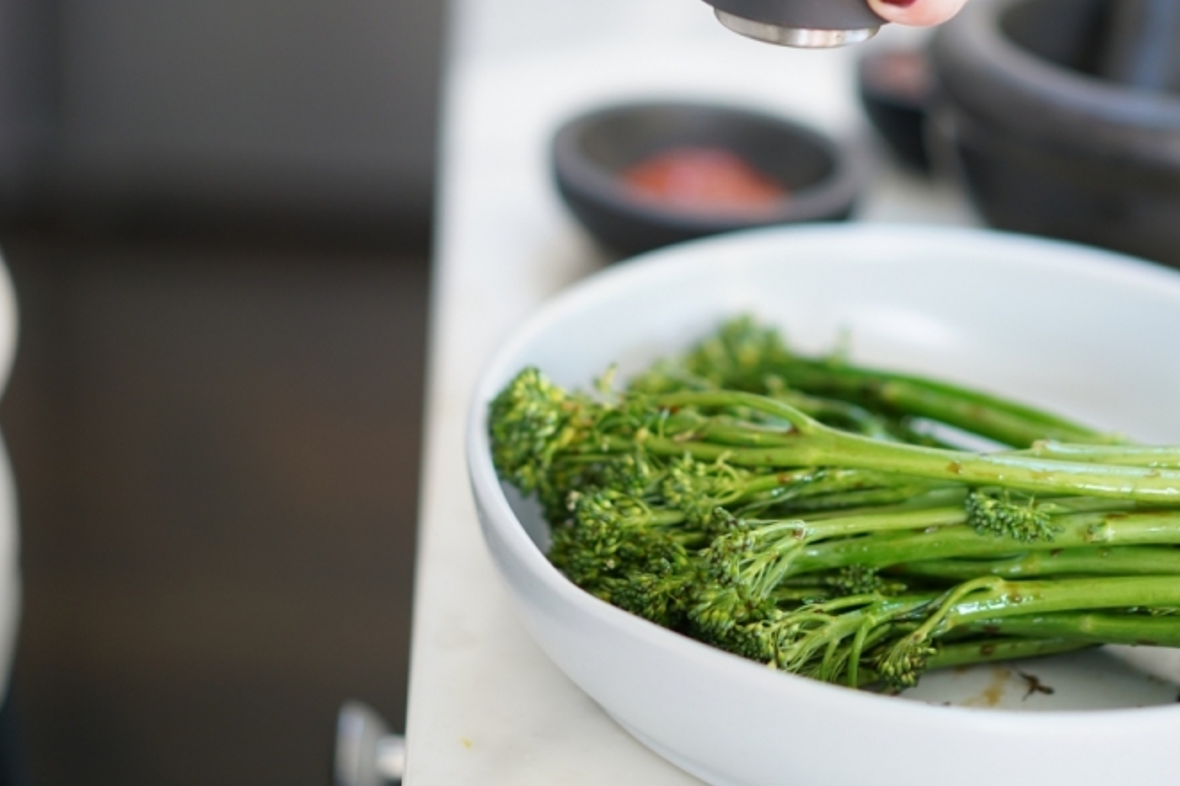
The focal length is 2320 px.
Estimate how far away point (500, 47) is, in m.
0.872
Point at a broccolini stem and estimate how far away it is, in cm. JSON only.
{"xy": [936, 461], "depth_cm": 50.8}
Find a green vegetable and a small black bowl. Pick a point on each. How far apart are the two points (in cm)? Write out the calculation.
Green vegetable: pixel (954, 526), depth ~ 50.5 cm
Small black bowl: pixel (695, 127), depth ~ 74.4 cm
Difference in the image plane ~ 11.3 cm
Depth difference = 74.4 - 50.5 = 23.9 cm
Distance = sqrt(difference in the image plane**2 + depth difference**2) = sqrt(11.3**2 + 23.9**2) = 26.4 cm
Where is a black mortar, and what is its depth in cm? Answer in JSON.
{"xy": [1166, 147], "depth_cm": 62.3}
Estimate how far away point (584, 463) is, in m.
0.529
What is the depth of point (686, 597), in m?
0.495
